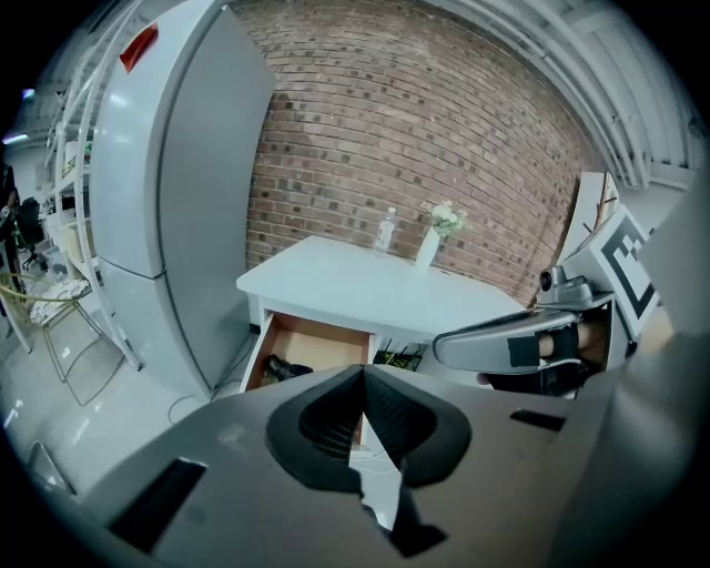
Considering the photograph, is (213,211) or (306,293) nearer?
(306,293)

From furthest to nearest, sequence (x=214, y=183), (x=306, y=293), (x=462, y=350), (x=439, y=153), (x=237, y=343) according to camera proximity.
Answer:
1. (x=237, y=343)
2. (x=439, y=153)
3. (x=214, y=183)
4. (x=306, y=293)
5. (x=462, y=350)

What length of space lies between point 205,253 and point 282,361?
19.08 inches

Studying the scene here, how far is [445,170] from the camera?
2.263ft

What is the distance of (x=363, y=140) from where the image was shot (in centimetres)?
63.5

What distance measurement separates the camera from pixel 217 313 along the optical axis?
24.52 inches

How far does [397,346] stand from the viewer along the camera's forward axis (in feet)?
3.424

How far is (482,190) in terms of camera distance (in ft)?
2.373

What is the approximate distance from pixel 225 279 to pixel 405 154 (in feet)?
3.344

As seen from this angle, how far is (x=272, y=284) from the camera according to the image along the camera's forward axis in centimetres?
32.3

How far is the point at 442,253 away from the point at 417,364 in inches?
29.57

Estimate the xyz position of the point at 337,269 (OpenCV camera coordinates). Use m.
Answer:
(-0.061, -0.046, 0.499)

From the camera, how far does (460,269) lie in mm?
920

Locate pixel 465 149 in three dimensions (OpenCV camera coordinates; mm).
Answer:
(551, -697, 635)

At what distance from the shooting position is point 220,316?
644 millimetres

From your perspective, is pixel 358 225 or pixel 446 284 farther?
pixel 358 225

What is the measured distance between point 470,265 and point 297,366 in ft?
3.421

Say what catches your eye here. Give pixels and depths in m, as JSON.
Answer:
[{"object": "umbrella", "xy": [284, 369], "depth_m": 0.376}, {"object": "drawer", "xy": [323, 337], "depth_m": 0.503}]
